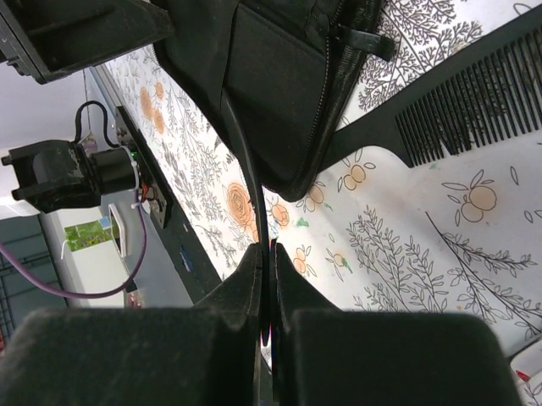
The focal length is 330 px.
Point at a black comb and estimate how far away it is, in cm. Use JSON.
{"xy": [477, 101], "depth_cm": 12.0}
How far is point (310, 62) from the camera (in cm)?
16.9
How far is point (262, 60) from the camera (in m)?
0.200
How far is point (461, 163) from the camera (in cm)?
13.2
